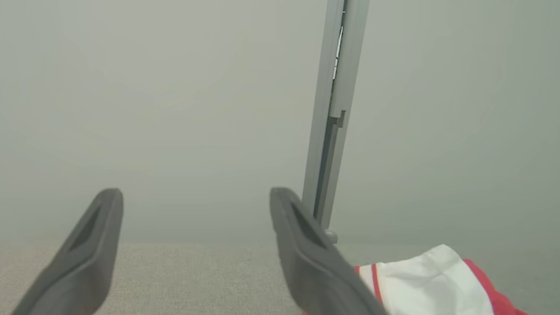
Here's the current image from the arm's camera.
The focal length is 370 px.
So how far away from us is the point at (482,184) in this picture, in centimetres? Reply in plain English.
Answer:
The camera is separated from the point at (482,184) by 86.7 centimetres.
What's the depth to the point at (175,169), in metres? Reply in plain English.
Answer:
Seen from the camera, the point at (175,169) lies at a depth of 0.717 metres.
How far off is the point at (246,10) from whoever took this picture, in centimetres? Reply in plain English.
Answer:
The distance from the camera to the point at (246,10) is 66.7 centimetres.
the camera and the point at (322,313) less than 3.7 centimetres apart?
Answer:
Nope.
